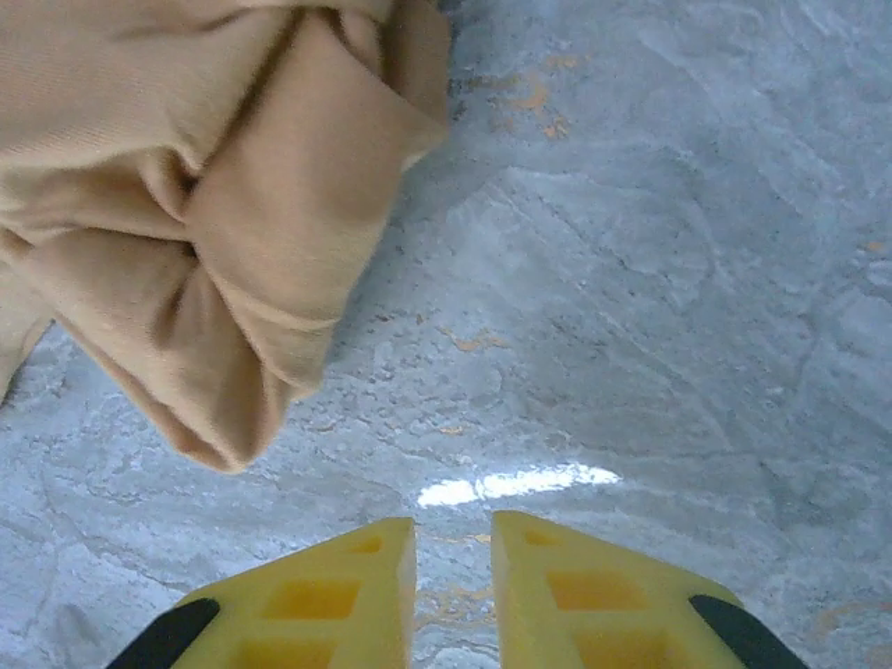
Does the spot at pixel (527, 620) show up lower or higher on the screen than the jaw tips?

Lower.

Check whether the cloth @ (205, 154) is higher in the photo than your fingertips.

Yes.

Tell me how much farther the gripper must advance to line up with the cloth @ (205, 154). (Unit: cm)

About 2 cm.

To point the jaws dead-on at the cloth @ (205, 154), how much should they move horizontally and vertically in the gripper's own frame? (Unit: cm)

4 cm to the left / 6 cm up.

